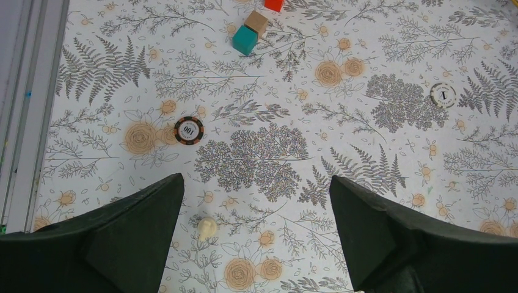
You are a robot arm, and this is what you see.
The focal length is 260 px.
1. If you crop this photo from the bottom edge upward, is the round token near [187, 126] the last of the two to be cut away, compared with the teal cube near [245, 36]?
No.
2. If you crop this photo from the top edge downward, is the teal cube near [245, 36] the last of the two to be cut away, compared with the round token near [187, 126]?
No.
